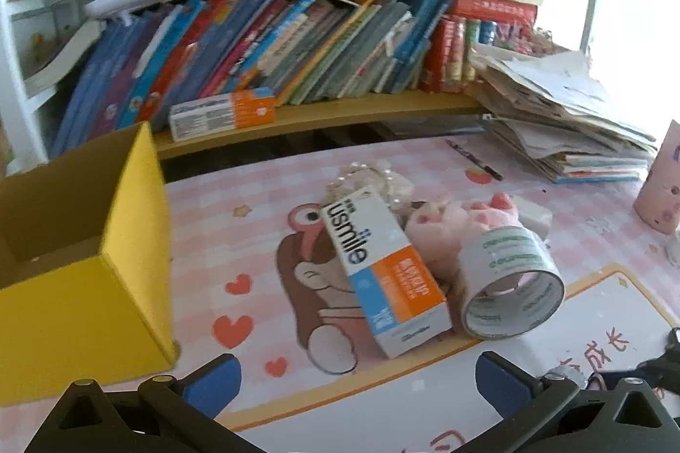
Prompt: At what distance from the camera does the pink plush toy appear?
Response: ~0.283 m.

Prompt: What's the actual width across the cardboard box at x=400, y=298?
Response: ~0.052 m.

